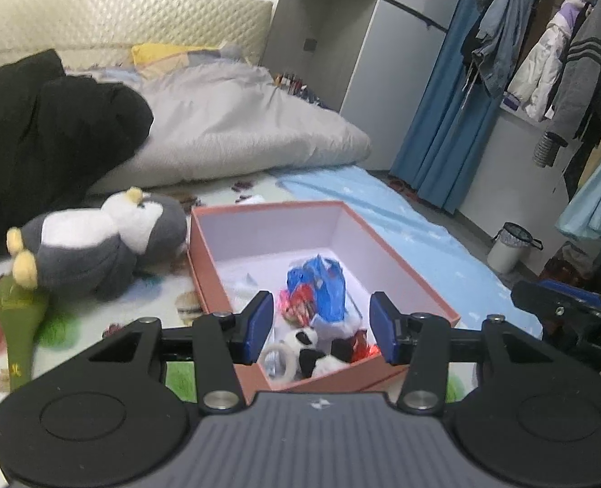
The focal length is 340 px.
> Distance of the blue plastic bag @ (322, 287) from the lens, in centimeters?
I'd estimate 51.2 cm.
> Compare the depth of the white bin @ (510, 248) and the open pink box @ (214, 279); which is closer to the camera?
The open pink box is closest.
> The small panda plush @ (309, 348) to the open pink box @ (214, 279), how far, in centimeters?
That's roughly 15.5 cm.
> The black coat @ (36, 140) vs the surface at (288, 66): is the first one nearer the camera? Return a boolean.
true
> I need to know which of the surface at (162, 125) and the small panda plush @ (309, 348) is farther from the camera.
Probably the surface at (162, 125).
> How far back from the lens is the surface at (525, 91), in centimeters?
Somewhere near 126.7 cm.
